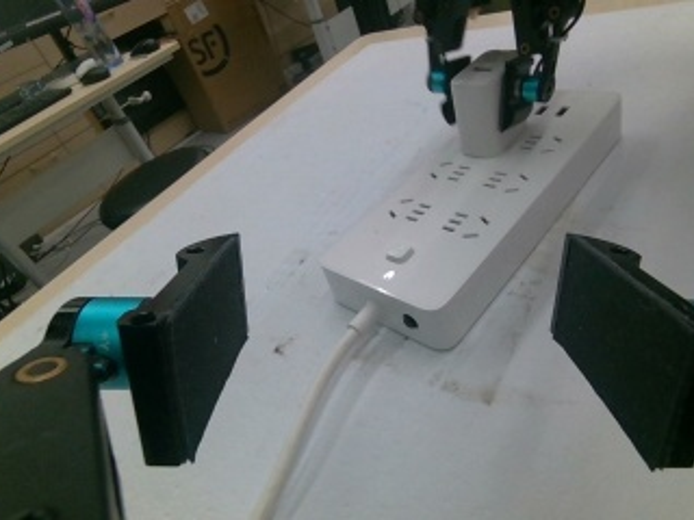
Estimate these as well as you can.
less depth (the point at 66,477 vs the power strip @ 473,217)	The point at 66,477.
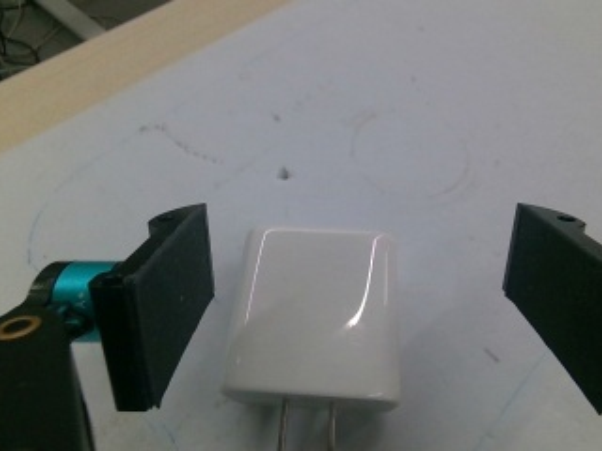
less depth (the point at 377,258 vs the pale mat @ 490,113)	The point at 377,258.
